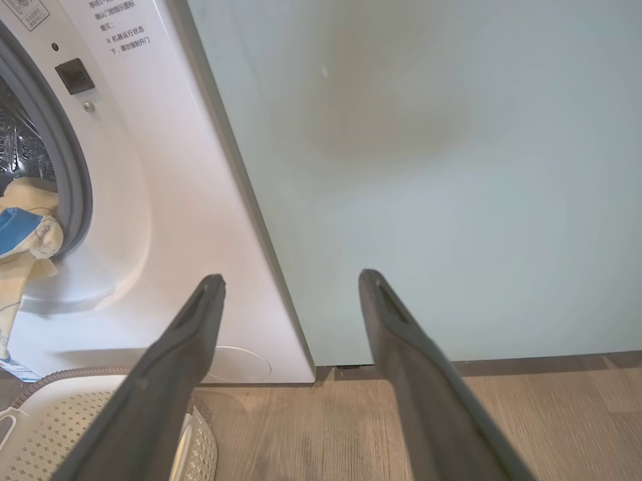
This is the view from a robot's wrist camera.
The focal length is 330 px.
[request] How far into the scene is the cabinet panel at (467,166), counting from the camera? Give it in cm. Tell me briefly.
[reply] Looks like 25.0cm.
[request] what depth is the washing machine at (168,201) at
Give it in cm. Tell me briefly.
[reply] Roughly 27.7cm.
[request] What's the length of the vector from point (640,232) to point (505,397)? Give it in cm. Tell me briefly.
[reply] Approximately 29.2cm.
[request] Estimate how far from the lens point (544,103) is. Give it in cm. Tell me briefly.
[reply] Roughly 21.9cm.
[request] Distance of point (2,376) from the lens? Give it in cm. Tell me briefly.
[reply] Roughly 63.5cm from the viewpoint.
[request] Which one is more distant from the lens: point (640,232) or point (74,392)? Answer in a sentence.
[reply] Point (74,392) is deeper.
